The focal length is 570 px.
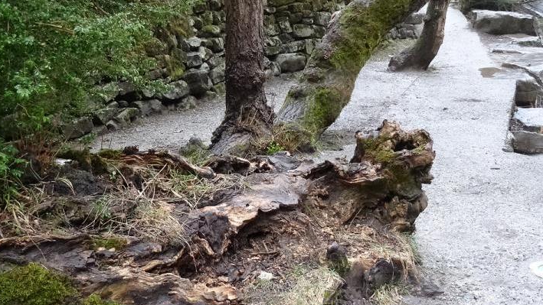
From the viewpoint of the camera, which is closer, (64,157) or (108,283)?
(108,283)

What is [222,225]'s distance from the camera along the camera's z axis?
8.28 ft

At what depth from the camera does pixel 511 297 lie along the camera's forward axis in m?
2.97

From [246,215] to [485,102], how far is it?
5896 mm

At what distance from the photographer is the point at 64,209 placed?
7.65ft

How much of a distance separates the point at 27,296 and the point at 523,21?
14.7 metres

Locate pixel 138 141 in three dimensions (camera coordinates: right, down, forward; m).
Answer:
(-1.39, -0.11, 5.86)

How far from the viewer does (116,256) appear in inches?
86.4

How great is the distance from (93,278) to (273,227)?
95 centimetres

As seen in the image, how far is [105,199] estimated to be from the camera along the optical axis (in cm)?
247

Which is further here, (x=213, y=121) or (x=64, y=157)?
(x=213, y=121)

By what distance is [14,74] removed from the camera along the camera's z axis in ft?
6.47

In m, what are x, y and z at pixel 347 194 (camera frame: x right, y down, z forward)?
(0.40, 0.22, 3.07)

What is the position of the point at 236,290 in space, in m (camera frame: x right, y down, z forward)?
(-0.14, 0.55, 2.30)

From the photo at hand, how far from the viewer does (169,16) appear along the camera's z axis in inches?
130

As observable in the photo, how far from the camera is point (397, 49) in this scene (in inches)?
498

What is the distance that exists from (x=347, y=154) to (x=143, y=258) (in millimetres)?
3372

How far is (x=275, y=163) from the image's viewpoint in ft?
10.7

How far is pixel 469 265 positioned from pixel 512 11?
15.0 m

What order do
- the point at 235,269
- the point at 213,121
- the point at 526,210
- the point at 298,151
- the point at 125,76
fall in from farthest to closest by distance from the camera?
1. the point at 213,121
2. the point at 298,151
3. the point at 526,210
4. the point at 125,76
5. the point at 235,269

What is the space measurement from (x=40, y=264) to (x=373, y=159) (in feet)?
5.98

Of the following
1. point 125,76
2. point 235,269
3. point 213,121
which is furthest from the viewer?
point 213,121
